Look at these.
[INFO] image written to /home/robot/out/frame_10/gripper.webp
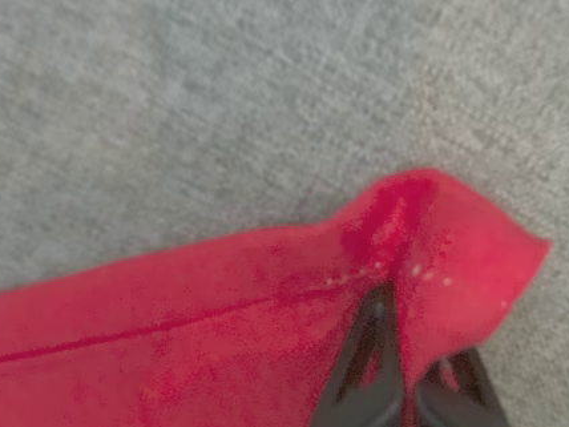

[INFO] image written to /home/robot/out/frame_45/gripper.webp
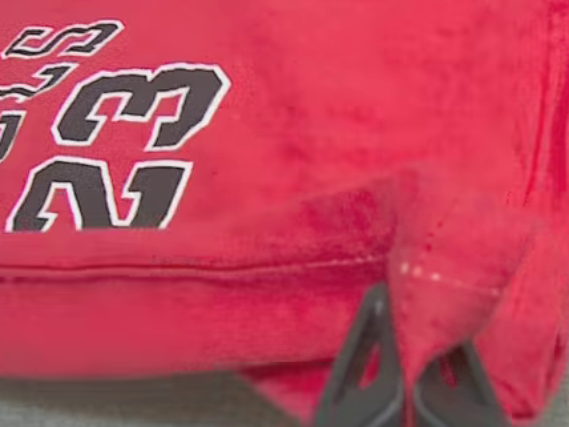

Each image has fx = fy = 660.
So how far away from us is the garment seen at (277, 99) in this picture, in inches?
~9.9 inches.

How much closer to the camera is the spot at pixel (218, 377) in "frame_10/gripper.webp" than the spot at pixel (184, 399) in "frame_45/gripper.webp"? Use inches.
4.6 inches.

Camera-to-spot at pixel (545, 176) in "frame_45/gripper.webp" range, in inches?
~7.4 inches.

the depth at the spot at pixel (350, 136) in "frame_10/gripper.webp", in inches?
~3.5 inches.

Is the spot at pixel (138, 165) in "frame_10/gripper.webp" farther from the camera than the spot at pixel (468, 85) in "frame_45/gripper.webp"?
No.

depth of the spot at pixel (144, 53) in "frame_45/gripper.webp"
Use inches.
~12.0 inches.

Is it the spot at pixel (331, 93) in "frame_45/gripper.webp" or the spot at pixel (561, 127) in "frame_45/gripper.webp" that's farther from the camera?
The spot at pixel (331, 93) in "frame_45/gripper.webp".

